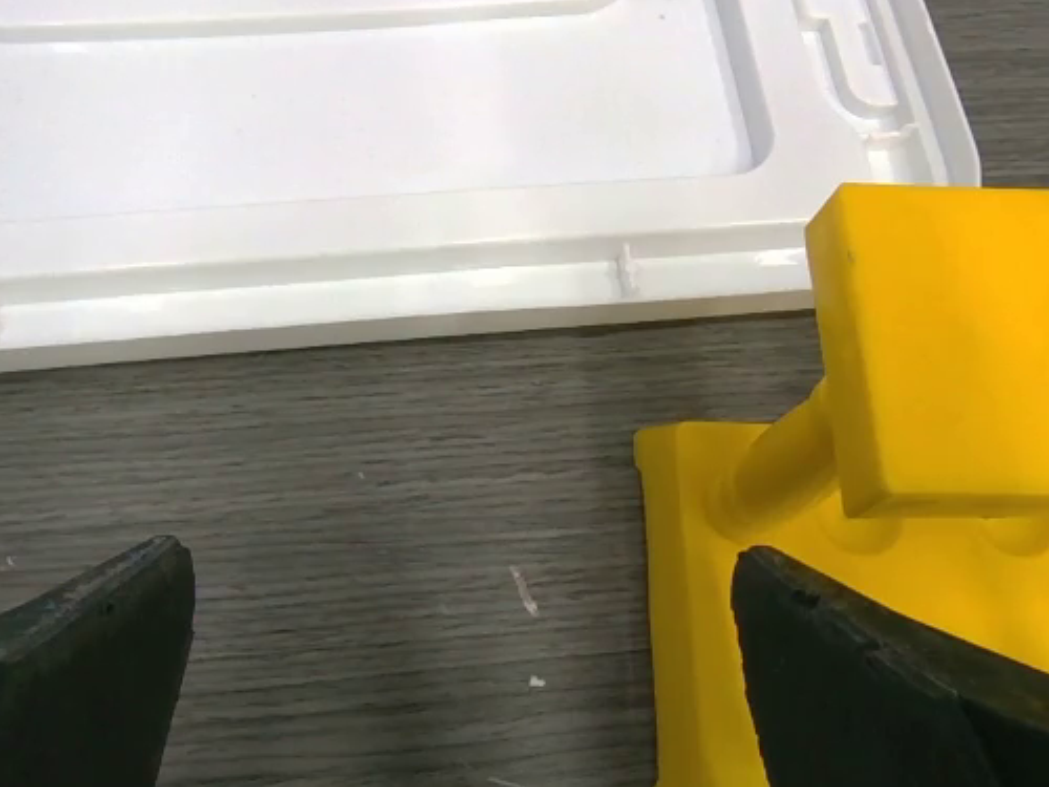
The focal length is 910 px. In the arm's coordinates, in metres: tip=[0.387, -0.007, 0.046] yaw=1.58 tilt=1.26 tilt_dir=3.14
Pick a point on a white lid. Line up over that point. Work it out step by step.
White lid: pixel (261, 133)
Going straight down, the gripper lands at: (459, 602)
Offset right in the picture ~ -0.046 m
Offset up in the picture ~ 0.106 m
Picture right, in the arm's axes = (cos(yaw), sin(yaw)) = (cos(1.58), sin(1.58)) = (-0.009, 1.000)
Picture up, in the arm's axes = (-sin(yaw), cos(yaw)) = (-1.000, -0.009)
Move = offset right * picture right + offset up * picture up = -0.046 * (-0.009, 1.000) + 0.106 * (-1.000, -0.009) = (-0.106, -0.047) m
New position = tip + move = (0.387, -0.007) + (-0.106, -0.047) = (0.281, -0.054) m
Distance to move = sqrt((-0.106)**2 + (-0.047)**2) = 0.116 m
Lined up to begin with (within 0.02 m)? 0.116 >= 0.02, so no
